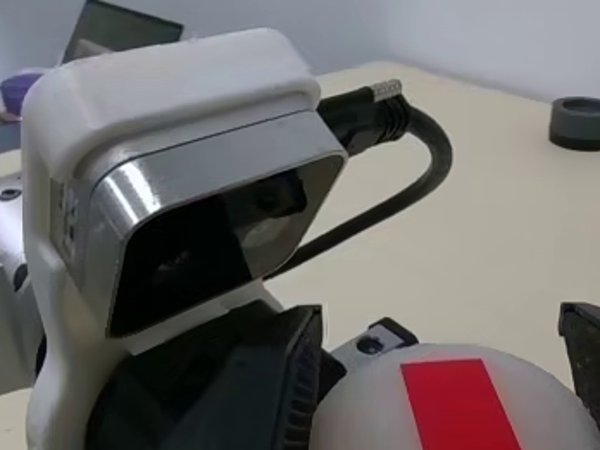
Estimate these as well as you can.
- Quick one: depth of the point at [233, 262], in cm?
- The point at [233, 262] sits about 13.7 cm away.
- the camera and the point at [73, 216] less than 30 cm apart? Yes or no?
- Yes
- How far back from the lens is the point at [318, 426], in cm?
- Maybe 8.5 cm.
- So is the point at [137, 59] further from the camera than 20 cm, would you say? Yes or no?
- No
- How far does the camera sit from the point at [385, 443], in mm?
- 79 mm or so.
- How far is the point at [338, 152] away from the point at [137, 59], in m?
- Around 0.035 m, point to point.
